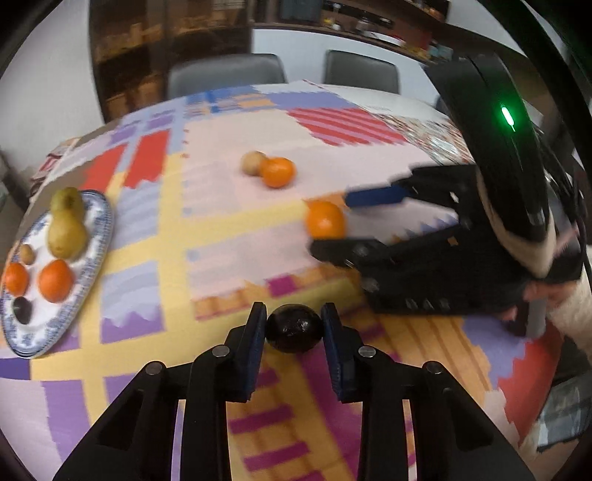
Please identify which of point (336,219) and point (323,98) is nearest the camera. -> Point (336,219)
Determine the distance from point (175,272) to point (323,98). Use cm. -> 52.3 cm
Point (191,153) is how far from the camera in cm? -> 26.3 cm
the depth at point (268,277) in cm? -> 16.3 cm
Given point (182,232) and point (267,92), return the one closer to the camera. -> Point (182,232)
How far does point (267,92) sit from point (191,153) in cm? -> 35.0 cm
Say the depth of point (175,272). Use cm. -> 15.7 cm
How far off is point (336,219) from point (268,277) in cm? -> 6.6 cm
